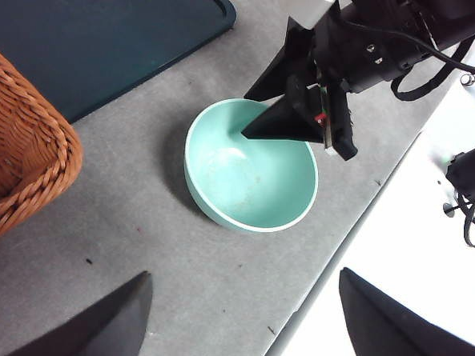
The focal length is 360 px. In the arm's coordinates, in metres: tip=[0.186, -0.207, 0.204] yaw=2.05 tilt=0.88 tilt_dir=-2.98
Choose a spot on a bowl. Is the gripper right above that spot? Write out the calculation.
Bowl: pixel (254, 186)
Going straight down, the gripper lands at: (164, 334)
Error right in the picture ~ 0.072 m
Error up in the picture ~ 0.136 m
Picture right, in the arm's axes = (cos(yaw), sin(yaw)) = (cos(2.05), sin(2.05)) = (-0.461, 0.887)
Picture up, in the arm's axes = (-sin(yaw), cos(yaw)) = (-0.887, -0.461)
Move = error right * picture right + error up * picture up = 0.072 * (-0.461, 0.887) + 0.136 * (-0.887, -0.461) = (-0.154, 0.001) m
Goal = tip + move = (0.186, -0.207) + (-0.154, 0.001) = (0.032, -0.206) m
Distance to move = sqrt((-0.154)**2 + 0.001**2) = 0.154 m
Lined up (within 0.02 m)? 0.154 >= 0.02, so no
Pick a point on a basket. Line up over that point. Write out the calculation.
Basket: pixel (34, 150)
Going straight down, the gripper lands at: (164, 334)
Error right in the picture ~ -0.106 m
Error up in the picture ~ 0.109 m
Picture right, in the arm's axes = (cos(yaw), sin(yaw)) = (cos(2.05), sin(2.05)) = (-0.461, 0.887)
Picture up, in the arm's axes = (-sin(yaw), cos(yaw)) = (-0.887, -0.461)
Move = error right * picture right + error up * picture up = -0.106 * (-0.461, 0.887) + 0.109 * (-0.887, -0.461) = (-0.048, -0.144) m
Goal = tip + move = (0.186, -0.207) + (-0.048, -0.144) = (0.138, -0.351) m
Distance to move = sqrt((-0.048)**2 + (-0.144)**2) = 0.152 m
Lined up to begin with (within 0.02 m)? 0.152 >= 0.02, so no
